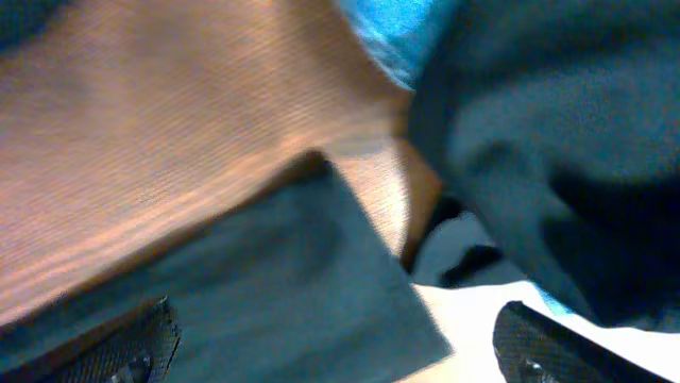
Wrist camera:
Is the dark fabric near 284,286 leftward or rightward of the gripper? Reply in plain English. My answer: left.
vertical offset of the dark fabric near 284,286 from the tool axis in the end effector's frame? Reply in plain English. Shift 5.4 cm down.
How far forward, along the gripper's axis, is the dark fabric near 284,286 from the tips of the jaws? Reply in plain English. Looks like 7.7 cm.
